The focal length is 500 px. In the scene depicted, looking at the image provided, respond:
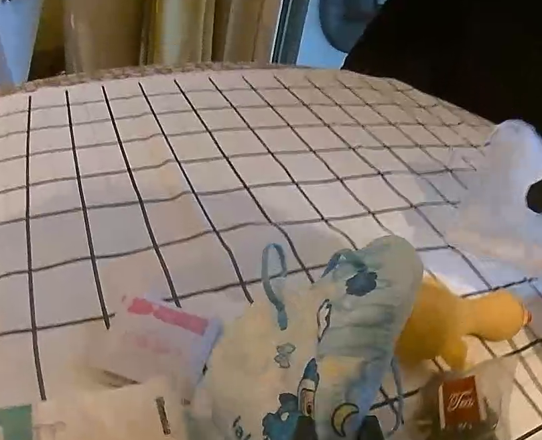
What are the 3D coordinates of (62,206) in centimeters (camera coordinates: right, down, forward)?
(-13.7, -1.3, 31.0)

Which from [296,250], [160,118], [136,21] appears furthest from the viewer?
[136,21]

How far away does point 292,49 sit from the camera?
1693mm

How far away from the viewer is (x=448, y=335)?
0.758 ft

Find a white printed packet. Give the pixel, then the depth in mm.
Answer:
(72, 438), 161 mm

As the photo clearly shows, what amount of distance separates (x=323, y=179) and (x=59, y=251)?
0.196 meters

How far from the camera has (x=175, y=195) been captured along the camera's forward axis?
13.15 inches

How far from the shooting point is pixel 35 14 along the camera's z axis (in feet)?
4.622

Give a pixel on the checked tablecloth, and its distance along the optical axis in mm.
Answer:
[106,184], 336 mm

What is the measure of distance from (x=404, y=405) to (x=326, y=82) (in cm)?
42.9

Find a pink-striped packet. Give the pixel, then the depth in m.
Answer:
[159,331], 0.229 m

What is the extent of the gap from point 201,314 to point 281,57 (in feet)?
5.101

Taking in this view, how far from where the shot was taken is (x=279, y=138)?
16.66 inches

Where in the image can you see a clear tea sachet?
(461, 411)

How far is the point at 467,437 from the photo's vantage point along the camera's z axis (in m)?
0.187

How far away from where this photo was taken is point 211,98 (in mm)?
480

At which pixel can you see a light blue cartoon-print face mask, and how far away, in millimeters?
[320, 331], 163 millimeters

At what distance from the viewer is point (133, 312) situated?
0.778ft

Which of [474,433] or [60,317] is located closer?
[474,433]

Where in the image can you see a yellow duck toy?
(454, 319)

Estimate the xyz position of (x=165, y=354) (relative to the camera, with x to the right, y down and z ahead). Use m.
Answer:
(-0.049, 0.060, 0.219)

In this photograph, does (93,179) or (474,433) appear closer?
(474,433)

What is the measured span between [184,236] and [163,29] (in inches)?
51.94
